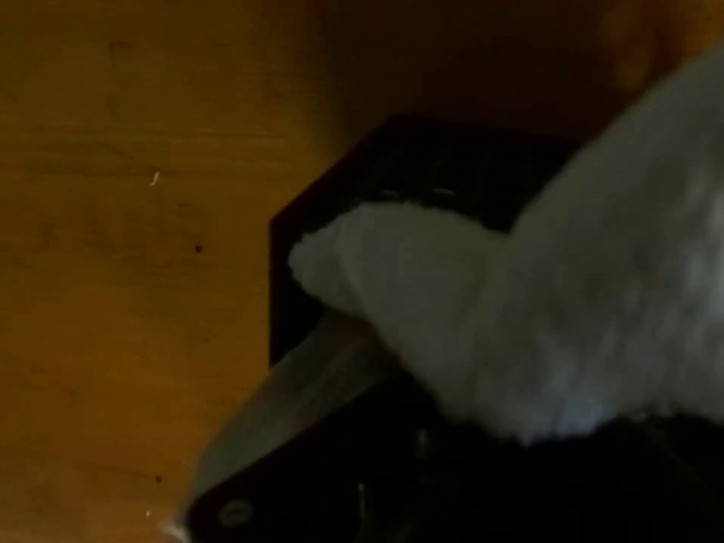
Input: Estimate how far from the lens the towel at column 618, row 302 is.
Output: 9.0 centimetres
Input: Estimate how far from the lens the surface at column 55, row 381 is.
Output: 37.5 centimetres
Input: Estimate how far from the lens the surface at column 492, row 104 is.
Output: 23.9 centimetres
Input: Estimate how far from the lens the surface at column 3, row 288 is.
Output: 35.7 centimetres
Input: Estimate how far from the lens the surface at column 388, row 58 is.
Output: 24.5 centimetres
